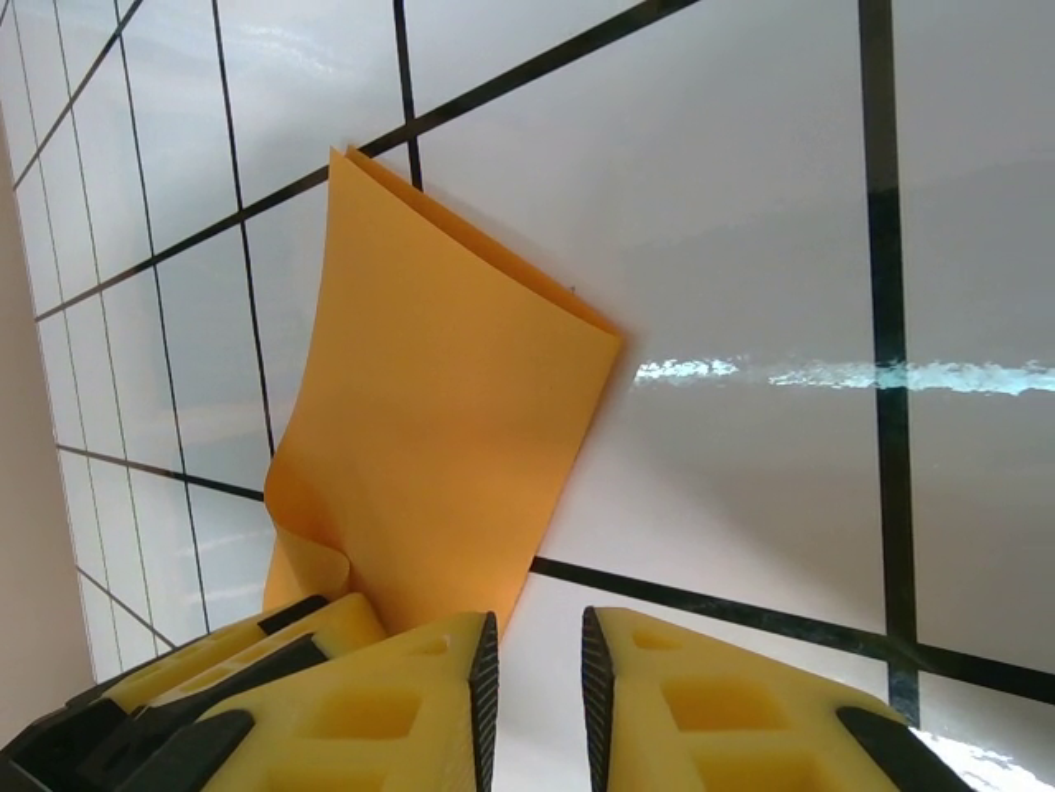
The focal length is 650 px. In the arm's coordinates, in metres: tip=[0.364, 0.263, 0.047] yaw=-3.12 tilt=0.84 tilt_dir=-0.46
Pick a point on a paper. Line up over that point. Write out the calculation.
Paper: at (455, 375)
Spot straight below the gripper: (676, 576)
Offset right in the image ≈ -0.055 m
Offset up in the image ≈ 0.034 m
Image right, in the arm's axes = (cos(yaw), sin(yaw)) = (cos(-3.12), sin(-3.12)) = (-1.000, -0.022)
Image up, in the arm's axes = (-sin(yaw), cos(yaw)) = (0.022, -1.000)
Move = offset right × image right + offset up × image up = -0.055 × (-1.000, -0.022) + 0.034 × (0.022, -1.000) = (0.056, -0.033) m
Goal = tip + move = (0.364, 0.263) + (0.056, -0.033) = (0.420, 0.230) m
Distance to move = √(0.056² + (-0.033)²) = 0.065 m
Lined up to begin with (within 0.02 m)? 0.065 ≥ 0.02, so no
